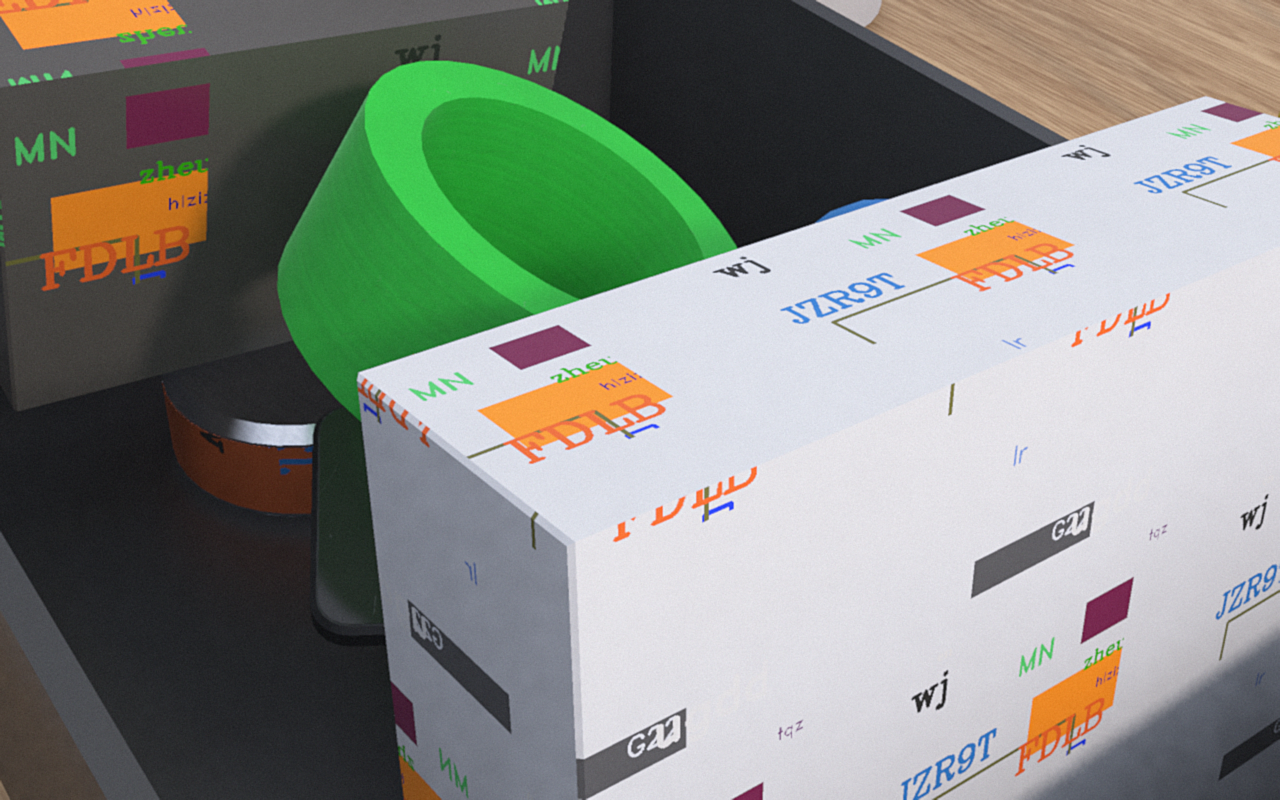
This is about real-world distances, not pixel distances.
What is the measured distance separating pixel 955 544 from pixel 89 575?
0.288m

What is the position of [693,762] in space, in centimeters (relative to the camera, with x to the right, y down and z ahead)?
(0.8, 5.4, 24.2)

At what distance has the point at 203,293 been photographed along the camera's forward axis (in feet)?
1.415

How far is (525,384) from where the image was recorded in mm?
247

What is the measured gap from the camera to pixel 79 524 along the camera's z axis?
1.562 ft

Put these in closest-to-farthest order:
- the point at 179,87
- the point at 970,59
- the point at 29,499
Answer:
the point at 179,87
the point at 29,499
the point at 970,59

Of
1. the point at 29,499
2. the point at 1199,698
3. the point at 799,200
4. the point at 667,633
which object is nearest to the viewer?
the point at 667,633

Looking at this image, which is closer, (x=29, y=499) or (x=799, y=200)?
(x=29, y=499)

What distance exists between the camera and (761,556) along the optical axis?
0.233 metres

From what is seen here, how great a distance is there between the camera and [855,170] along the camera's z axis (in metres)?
0.512

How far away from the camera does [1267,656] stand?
0.353 m

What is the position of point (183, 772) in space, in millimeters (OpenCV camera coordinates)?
(-115, 94, 406)

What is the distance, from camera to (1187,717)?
1.116ft

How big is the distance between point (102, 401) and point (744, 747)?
0.337 meters

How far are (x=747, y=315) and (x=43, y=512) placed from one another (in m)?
0.293

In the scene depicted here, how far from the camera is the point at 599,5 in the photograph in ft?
1.936

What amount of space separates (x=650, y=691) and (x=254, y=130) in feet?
0.752

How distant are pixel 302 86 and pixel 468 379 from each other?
0.604 feet

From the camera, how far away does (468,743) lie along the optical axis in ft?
0.847

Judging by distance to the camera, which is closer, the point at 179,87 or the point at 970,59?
the point at 179,87

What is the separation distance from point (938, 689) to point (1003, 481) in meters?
0.039

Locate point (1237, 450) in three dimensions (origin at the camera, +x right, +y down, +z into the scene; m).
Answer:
(0.114, 0.010, 0.308)
